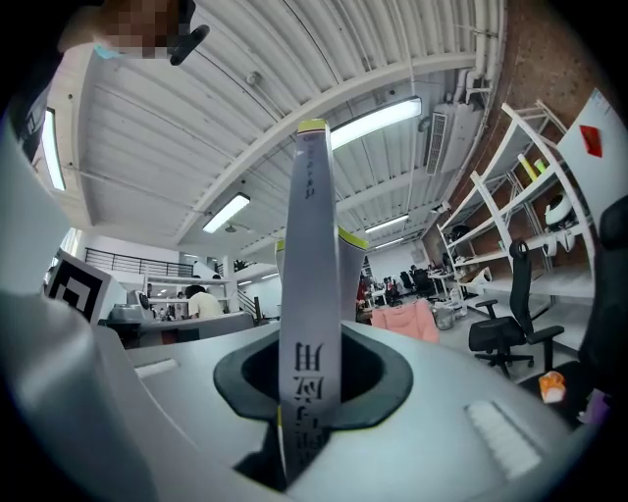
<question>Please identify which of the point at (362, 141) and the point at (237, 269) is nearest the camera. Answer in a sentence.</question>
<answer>Depth-wise, of the point at (362, 141) and the point at (237, 269), the nearer is the point at (362, 141).</answer>
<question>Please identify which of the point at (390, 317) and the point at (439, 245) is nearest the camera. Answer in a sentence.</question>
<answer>Depth-wise, of the point at (390, 317) and the point at (439, 245), the nearer is the point at (390, 317).</answer>
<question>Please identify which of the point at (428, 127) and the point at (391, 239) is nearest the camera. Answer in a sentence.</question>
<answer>Depth-wise, of the point at (428, 127) and the point at (391, 239), the nearer is the point at (428, 127).</answer>
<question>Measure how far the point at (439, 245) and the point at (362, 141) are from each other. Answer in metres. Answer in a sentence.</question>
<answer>The segment joining the point at (439, 245) and the point at (362, 141) has a length of 3.73 metres.</answer>
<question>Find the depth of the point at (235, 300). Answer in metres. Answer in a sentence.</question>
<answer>Looking through the camera, the point at (235, 300) is about 3.64 metres away.</answer>
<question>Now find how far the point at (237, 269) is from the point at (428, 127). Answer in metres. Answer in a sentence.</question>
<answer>The distance from the point at (428, 127) to the point at (237, 269) is 7.46 metres.</answer>
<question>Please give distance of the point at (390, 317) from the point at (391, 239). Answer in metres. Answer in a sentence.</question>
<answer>Between the point at (390, 317) and the point at (391, 239), the distance is 4.90 metres.</answer>
